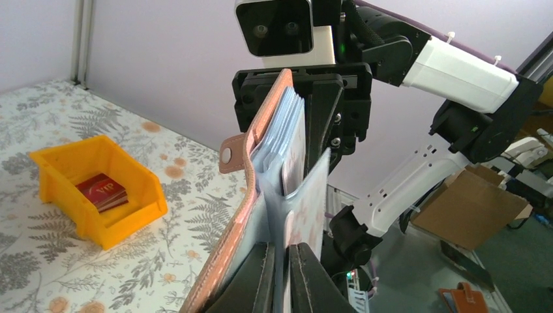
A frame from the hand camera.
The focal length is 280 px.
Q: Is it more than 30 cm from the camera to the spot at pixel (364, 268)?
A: yes
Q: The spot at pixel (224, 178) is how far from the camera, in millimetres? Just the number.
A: 686
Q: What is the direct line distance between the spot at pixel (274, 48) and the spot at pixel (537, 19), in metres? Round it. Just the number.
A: 0.72
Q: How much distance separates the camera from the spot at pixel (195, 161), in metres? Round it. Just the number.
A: 0.69
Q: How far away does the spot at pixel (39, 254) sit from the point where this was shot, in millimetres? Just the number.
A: 386
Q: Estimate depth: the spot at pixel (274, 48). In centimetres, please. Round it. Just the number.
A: 18
